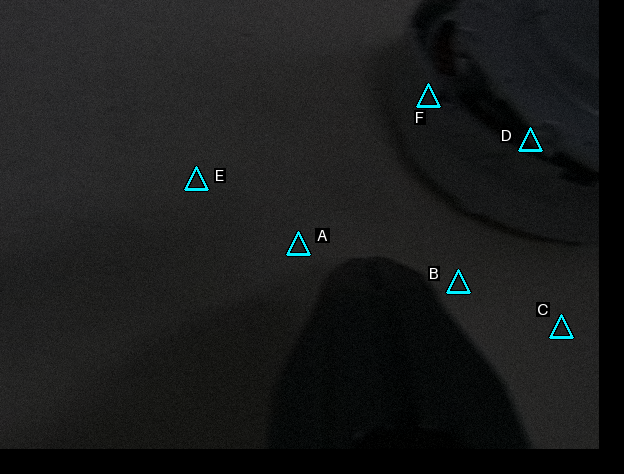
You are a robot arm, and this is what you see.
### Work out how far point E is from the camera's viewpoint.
~5.2 inches

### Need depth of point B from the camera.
~4.7 inches

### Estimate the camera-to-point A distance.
~4.8 inches

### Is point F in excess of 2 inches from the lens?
Yep

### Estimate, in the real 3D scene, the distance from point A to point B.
~1.6 inches

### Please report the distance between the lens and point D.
~4.2 inches

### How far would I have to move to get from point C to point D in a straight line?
~1.8 inches

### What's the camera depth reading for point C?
~4.6 inches

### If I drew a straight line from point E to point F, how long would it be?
~2.5 inches

